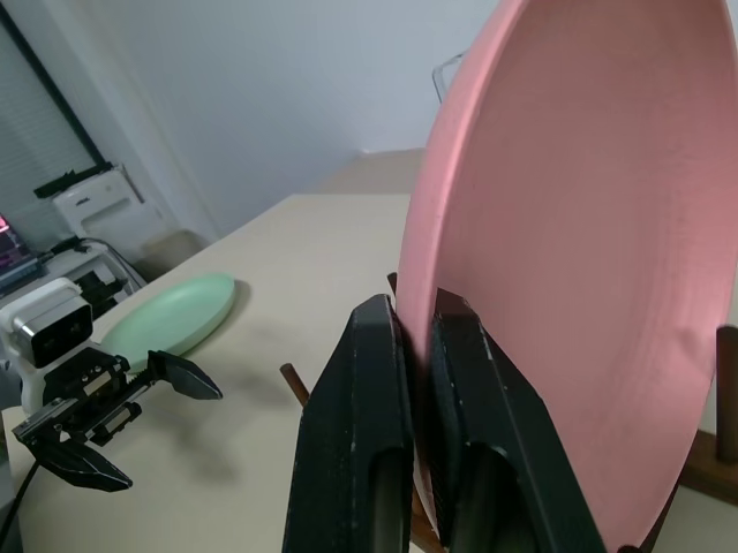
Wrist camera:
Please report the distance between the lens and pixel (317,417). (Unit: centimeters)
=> 6.4 cm
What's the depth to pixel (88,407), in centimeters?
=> 32.8 cm
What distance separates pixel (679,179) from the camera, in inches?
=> 7.0 in
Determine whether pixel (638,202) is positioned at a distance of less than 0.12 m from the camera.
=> no
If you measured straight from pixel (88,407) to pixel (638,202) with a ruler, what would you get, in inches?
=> 14.4 in
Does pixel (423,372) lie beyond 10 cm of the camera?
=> no
